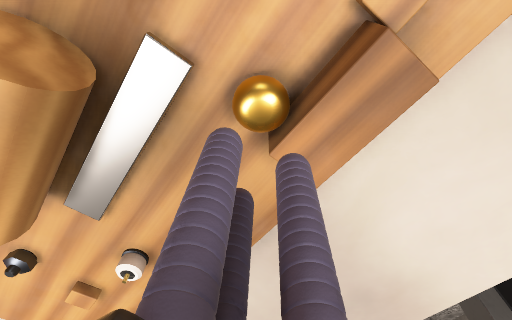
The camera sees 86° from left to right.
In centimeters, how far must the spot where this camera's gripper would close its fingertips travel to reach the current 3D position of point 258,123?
10.8

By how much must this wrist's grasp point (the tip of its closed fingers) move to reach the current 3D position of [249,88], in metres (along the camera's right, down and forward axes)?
(-0.004, -0.063, 0.090)

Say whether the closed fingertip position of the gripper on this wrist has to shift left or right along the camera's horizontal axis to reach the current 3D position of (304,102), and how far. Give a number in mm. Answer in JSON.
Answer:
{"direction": "right", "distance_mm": 44}

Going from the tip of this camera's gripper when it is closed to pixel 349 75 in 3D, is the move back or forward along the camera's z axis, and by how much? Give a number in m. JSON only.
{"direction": "forward", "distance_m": 0.062}

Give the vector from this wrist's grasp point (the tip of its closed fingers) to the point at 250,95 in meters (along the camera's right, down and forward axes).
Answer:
(-0.003, -0.057, 0.090)

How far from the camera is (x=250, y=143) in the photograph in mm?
293

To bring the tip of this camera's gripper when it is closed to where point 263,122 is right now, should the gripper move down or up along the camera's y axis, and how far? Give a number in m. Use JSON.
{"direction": "up", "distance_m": 0.036}

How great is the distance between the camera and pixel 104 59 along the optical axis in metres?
0.250

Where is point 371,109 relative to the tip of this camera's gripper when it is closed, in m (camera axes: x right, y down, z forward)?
(0.093, -0.042, 0.076)

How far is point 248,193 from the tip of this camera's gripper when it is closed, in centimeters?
1.5

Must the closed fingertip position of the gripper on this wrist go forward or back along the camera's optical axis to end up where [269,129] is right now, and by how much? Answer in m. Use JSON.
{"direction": "forward", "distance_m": 0.109}

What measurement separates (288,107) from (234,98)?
0.158 feet

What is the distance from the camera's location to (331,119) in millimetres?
222

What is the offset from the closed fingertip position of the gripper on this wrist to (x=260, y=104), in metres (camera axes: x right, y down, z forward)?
(0.006, -0.050, 0.093)

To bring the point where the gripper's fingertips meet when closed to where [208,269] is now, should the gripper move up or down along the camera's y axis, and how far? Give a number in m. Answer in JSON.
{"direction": "down", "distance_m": 0.023}

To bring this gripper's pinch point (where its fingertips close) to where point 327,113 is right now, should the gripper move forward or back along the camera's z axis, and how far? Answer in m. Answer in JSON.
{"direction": "forward", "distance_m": 0.079}

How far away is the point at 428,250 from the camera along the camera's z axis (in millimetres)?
413

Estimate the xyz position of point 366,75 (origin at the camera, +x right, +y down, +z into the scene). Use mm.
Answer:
(81, -62, 203)

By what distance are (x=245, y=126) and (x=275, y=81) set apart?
4.7 cm

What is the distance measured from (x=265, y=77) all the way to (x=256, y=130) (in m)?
0.047
